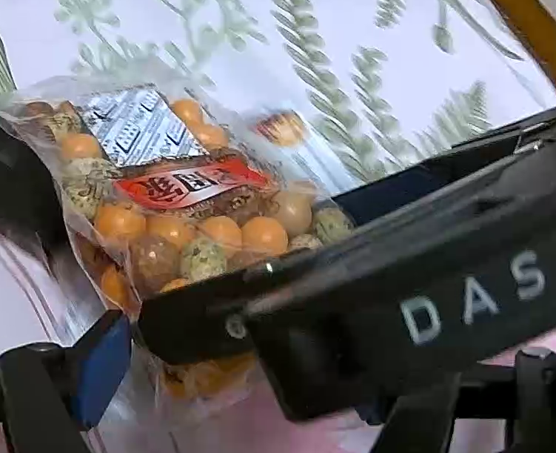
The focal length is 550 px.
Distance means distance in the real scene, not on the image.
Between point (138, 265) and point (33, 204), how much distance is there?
98 millimetres

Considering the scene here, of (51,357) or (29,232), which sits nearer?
(51,357)

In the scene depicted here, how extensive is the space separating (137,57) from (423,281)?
0.878 ft

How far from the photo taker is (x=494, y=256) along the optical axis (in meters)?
0.068

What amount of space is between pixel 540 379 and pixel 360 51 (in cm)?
32.3

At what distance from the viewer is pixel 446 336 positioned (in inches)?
2.76

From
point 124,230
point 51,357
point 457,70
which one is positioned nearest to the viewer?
point 51,357

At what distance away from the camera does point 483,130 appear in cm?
38.3

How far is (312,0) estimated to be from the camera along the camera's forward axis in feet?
1.263

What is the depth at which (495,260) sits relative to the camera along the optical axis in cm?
6.8

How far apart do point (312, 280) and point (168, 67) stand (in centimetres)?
25.2

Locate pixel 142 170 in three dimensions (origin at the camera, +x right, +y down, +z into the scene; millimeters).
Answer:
(-45, -19, 181)

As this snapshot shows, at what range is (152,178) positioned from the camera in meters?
0.180

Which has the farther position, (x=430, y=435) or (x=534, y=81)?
(x=534, y=81)

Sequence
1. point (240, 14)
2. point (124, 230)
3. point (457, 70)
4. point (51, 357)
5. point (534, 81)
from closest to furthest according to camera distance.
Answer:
point (51, 357) < point (124, 230) < point (240, 14) < point (457, 70) < point (534, 81)

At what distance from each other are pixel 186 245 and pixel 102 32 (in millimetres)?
196

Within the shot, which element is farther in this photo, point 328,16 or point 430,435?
point 328,16

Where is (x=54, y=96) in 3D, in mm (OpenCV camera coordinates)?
(-87, -51, 201)

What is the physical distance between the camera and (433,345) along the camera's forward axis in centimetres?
7.1

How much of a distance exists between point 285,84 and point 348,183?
7.3 centimetres

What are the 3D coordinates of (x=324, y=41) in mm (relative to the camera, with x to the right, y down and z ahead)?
(33, -126, 364)

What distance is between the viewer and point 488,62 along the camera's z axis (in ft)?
1.412

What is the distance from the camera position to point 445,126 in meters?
0.368
